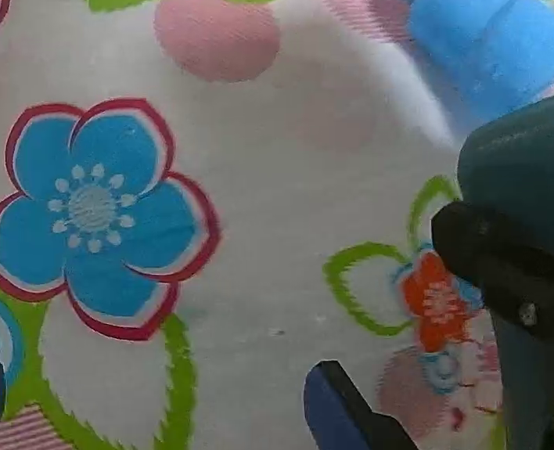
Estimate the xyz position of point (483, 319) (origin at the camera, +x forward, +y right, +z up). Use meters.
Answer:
(0.196, 0.093, -0.040)

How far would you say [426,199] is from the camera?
0.201 m

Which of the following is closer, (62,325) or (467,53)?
(62,325)

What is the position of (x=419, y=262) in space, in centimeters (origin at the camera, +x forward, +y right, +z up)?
(19.3, 5.9, -1.5)

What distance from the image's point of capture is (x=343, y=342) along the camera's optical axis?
0.581ft

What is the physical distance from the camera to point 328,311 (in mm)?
178

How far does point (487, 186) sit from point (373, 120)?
0.106 m

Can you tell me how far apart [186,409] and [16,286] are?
0.075 metres

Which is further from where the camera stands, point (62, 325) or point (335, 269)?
point (335, 269)

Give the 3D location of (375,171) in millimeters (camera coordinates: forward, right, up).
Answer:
(198, 42, 22)

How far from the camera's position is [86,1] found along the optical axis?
0.186 m

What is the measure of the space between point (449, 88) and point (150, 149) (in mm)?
147

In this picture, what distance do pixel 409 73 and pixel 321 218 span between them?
89 mm

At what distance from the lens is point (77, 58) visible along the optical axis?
0.179m

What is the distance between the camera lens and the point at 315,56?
8.10 inches

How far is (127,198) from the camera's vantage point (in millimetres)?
170

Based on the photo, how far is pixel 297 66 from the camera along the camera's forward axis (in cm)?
20.2

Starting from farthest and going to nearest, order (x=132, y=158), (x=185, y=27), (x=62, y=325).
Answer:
1. (x=185, y=27)
2. (x=132, y=158)
3. (x=62, y=325)

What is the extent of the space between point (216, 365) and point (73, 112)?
0.111 m

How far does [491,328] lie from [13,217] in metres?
0.202

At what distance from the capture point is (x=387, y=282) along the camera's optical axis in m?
0.187

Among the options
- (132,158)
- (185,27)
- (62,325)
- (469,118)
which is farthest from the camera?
(469,118)

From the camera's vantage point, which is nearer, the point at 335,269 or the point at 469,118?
the point at 335,269
